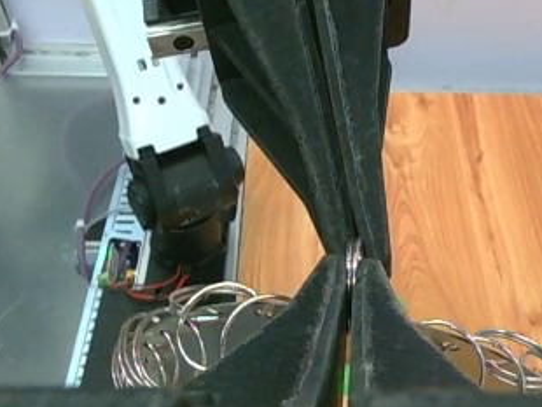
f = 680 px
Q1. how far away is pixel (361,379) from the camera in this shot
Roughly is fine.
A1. ~82mm

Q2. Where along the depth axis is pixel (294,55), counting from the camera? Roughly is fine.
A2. ~149mm

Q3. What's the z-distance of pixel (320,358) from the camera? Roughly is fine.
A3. ~90mm

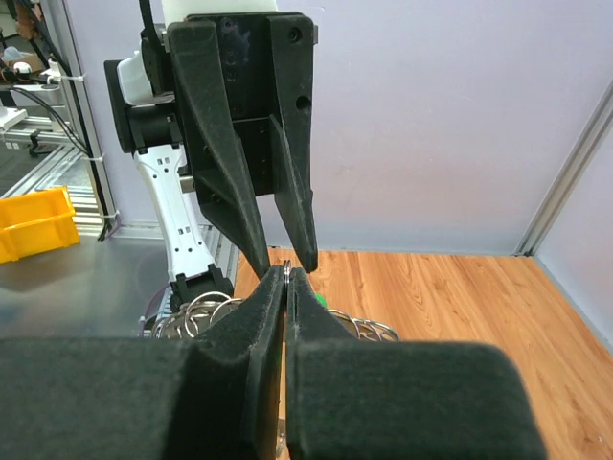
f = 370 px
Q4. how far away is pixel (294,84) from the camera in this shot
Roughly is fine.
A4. ~176mm

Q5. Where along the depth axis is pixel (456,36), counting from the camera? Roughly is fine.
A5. ~665mm

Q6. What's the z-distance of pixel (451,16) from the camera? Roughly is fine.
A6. ~646mm

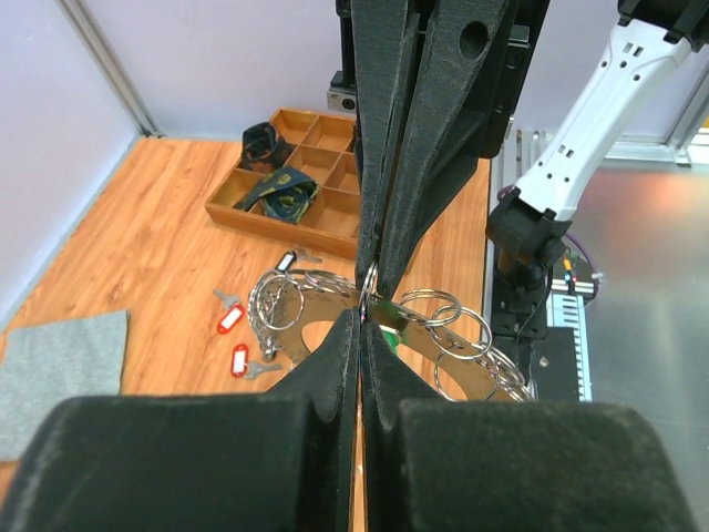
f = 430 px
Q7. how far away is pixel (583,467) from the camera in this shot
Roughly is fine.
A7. ~31mm

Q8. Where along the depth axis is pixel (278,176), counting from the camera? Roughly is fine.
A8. ~679mm

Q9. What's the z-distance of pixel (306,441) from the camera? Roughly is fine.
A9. ~39mm

